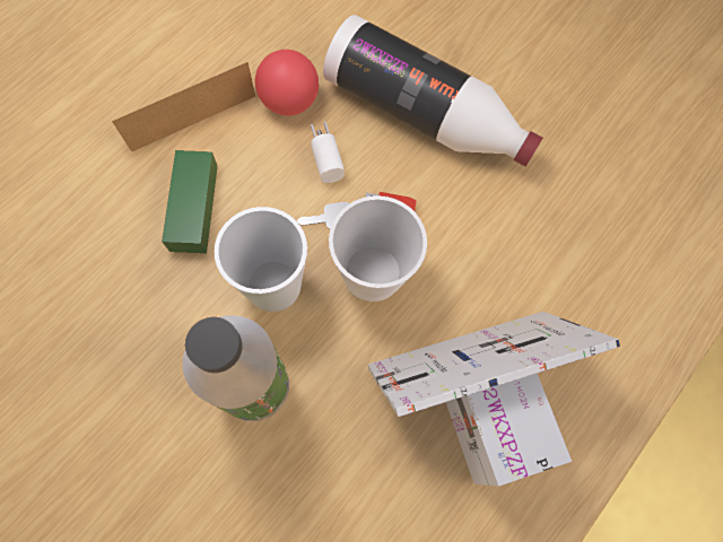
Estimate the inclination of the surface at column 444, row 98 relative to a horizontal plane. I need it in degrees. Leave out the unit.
27
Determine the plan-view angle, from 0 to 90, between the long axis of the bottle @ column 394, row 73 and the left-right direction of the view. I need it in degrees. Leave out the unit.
32
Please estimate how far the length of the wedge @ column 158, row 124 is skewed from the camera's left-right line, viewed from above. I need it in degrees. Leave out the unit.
30
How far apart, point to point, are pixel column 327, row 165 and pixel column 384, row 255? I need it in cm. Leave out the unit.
9.7
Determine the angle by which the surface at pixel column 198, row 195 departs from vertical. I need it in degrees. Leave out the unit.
90
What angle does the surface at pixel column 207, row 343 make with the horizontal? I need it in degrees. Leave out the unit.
0
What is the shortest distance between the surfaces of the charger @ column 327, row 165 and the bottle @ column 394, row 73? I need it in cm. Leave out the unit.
3.8
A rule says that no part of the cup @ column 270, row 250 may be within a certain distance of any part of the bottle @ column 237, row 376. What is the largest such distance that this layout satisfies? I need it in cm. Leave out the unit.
2.5
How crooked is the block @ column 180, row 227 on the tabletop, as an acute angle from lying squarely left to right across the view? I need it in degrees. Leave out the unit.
88
